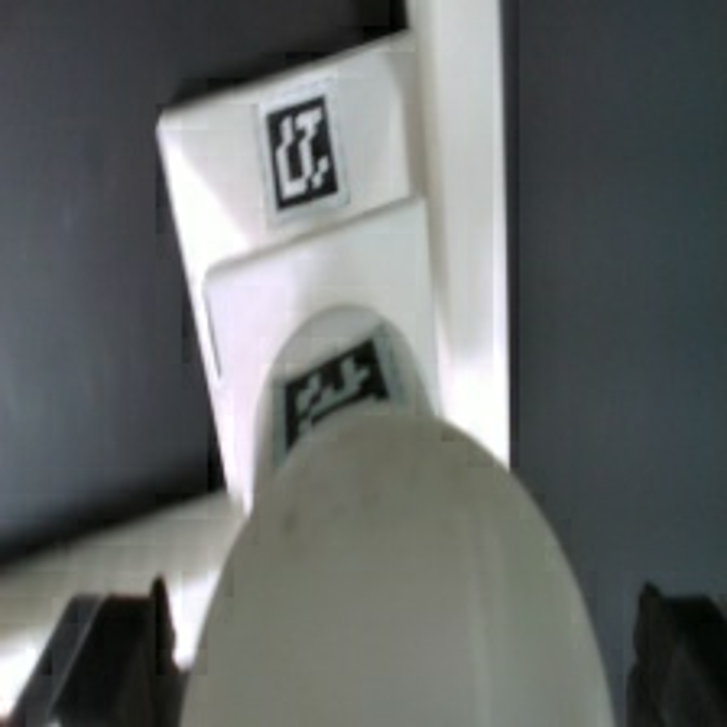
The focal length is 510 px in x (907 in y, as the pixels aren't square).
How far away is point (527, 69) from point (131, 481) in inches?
6.84

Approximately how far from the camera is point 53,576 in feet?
0.635

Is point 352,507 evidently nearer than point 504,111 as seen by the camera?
Yes

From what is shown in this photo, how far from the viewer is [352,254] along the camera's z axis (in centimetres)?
12.7

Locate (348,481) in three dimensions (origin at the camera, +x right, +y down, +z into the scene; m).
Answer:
(-0.002, 0.009, 0.064)

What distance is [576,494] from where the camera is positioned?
24.1cm

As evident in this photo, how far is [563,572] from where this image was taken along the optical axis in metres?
0.068

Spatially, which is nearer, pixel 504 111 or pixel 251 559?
pixel 251 559

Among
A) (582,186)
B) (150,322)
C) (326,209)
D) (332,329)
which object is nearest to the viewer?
(332,329)

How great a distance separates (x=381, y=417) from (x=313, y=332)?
45mm

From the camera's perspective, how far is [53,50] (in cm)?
16.0

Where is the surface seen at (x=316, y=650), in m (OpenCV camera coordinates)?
(-0.006, 0.018, 0.056)

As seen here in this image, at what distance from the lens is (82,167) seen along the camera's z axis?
0.555 feet

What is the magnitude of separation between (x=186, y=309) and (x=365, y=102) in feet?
0.254

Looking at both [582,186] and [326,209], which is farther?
[582,186]

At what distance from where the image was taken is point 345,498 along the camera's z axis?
63mm

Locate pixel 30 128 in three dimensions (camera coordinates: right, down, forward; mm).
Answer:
(-108, -41, 164)

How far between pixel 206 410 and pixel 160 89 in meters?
0.068

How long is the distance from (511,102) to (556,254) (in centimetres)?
4.2

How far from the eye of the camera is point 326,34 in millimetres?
174

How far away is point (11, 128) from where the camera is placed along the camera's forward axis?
16.2cm

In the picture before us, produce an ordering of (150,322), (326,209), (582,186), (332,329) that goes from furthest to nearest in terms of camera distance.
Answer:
(582,186), (150,322), (326,209), (332,329)

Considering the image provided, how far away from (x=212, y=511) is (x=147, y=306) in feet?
0.166
